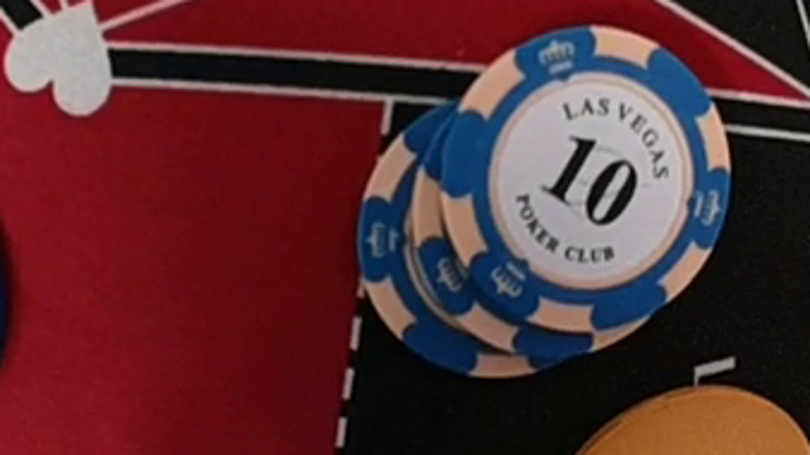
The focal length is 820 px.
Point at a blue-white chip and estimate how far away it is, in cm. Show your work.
Pixel: (585, 183)
Opposite edges: (585, 27), (585, 331)
Apparent size = 331 - 27 = 304 px
Actual size ≈ 3.9 cm
Distance = focal length * actual size / apparent size = 820 * 3.9 / 304 = 10.5 cm
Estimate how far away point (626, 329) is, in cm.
10.8
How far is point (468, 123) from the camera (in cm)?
10.1
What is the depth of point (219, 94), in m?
0.11
